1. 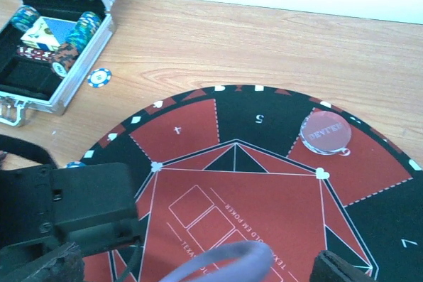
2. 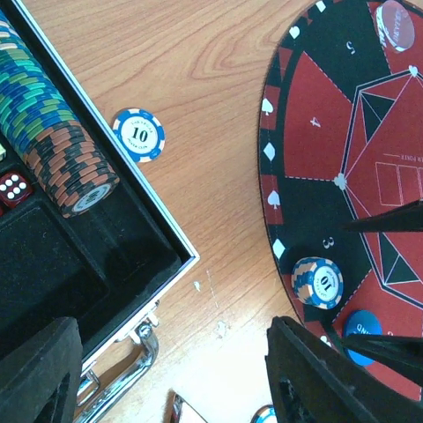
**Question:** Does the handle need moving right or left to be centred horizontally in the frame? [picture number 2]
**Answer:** Right.

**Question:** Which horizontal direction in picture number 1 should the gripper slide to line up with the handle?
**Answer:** Left.

